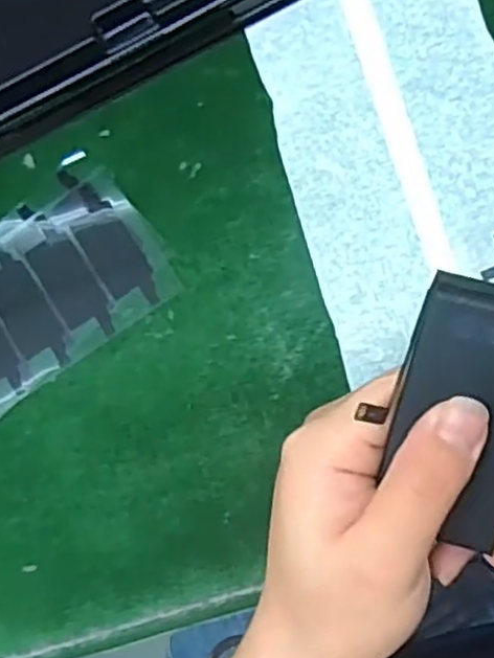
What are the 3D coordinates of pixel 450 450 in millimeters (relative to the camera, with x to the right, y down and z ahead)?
(54, 32, 197)

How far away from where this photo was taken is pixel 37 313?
307mm

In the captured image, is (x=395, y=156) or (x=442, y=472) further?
(x=395, y=156)

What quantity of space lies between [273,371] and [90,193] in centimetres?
10.5

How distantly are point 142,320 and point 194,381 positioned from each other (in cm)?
3.2

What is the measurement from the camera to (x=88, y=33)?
11.27 inches

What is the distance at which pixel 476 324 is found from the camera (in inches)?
7.61

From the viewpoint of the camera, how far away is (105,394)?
297 millimetres

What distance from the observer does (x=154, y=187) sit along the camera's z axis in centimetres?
30.7

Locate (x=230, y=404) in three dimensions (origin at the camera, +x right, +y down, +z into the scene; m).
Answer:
(-0.006, 0.028, 0.287)

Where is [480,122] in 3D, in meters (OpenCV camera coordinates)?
(0.089, -0.078, 0.288)

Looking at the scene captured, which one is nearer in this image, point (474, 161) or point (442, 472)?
point (442, 472)

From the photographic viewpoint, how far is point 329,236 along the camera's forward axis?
0.955ft

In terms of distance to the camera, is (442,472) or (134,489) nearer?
(442,472)

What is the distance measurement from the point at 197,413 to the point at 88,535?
0.061 m

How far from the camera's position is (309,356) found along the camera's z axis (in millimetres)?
284

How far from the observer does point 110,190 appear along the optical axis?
0.311m

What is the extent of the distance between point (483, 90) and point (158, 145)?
0.128 metres

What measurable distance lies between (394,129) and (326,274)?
62 mm

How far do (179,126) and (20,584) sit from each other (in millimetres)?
188

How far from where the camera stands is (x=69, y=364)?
301 mm
